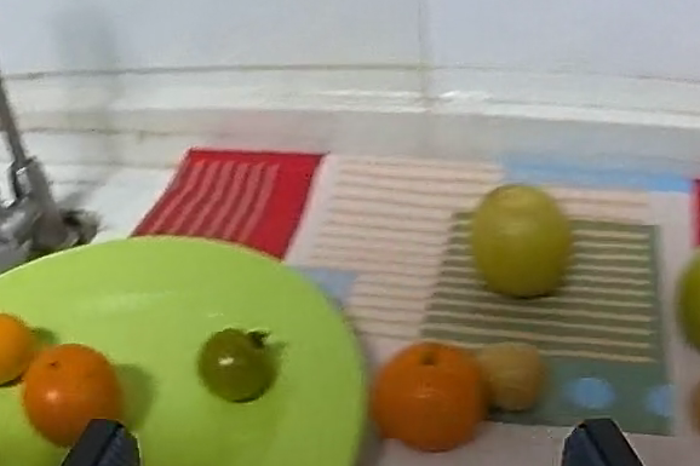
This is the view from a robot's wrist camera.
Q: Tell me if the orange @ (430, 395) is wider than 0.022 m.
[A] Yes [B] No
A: [A] Yes
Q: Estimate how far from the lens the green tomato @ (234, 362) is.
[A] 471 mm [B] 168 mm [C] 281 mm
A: [C] 281 mm
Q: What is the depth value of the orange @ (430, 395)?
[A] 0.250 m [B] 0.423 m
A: [A] 0.250 m
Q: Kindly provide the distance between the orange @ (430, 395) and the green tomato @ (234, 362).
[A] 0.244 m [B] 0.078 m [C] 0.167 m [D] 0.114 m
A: [B] 0.078 m
